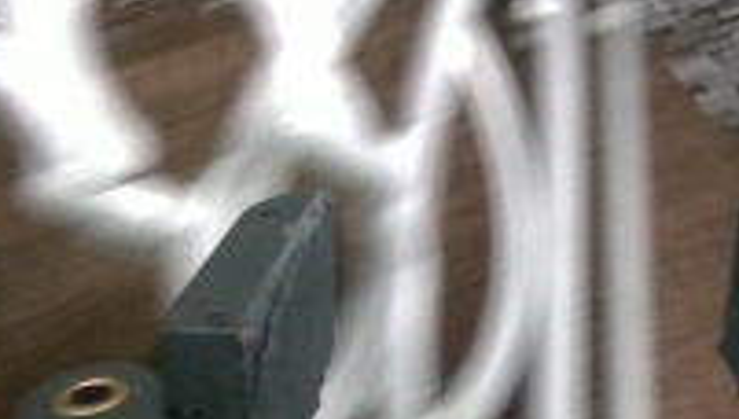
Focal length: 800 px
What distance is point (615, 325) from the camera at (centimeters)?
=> 25.0 centimeters.
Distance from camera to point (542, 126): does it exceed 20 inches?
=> Nope.
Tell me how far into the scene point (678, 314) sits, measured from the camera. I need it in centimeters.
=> 25.1 centimeters.
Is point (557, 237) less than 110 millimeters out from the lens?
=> Nope.
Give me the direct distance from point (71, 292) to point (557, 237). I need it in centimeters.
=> 15.6 centimeters.
